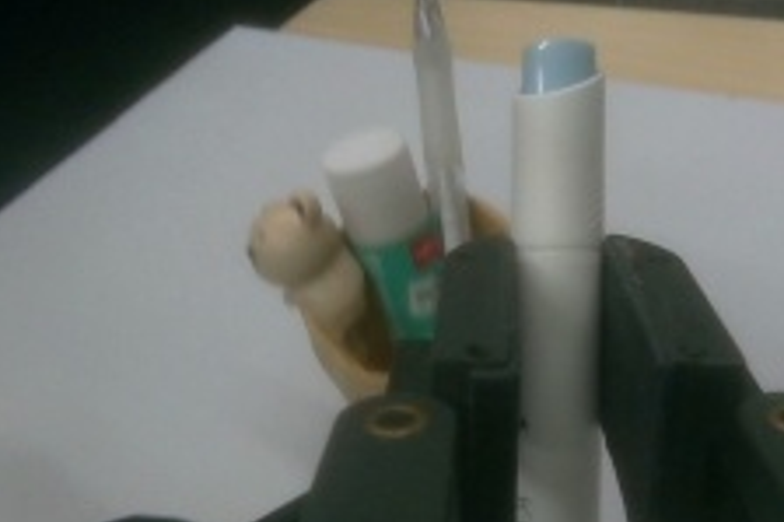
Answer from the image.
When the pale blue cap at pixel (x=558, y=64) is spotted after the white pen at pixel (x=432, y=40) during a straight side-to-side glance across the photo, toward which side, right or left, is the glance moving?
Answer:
right
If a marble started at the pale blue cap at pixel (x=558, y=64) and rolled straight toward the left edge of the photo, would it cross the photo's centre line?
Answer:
yes
